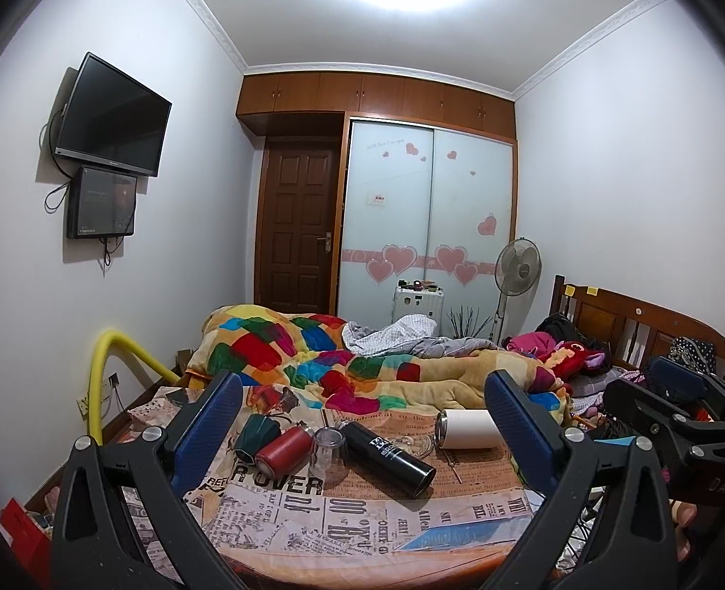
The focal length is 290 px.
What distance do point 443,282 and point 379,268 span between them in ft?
1.863

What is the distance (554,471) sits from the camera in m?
0.057

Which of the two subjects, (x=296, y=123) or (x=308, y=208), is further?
(x=308, y=208)

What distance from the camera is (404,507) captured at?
1.257 ft

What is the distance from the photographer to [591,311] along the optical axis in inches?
49.28

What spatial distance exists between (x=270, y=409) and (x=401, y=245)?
1.909 meters

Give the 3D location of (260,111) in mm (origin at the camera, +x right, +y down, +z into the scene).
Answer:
(-911, -1624, 2087)

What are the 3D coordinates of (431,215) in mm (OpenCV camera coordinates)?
(580, -662, 2327)

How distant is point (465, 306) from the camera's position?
2.437m

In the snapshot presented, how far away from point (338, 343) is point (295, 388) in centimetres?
41.1

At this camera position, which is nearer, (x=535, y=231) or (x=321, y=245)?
(x=535, y=231)

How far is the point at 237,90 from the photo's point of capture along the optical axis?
77.24 inches

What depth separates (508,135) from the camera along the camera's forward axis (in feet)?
7.065

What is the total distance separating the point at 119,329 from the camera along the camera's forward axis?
1.072 meters

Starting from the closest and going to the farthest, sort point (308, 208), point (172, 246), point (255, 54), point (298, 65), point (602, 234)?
point (602, 234)
point (172, 246)
point (255, 54)
point (298, 65)
point (308, 208)

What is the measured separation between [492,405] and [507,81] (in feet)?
9.506

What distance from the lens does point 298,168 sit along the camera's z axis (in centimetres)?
282.9
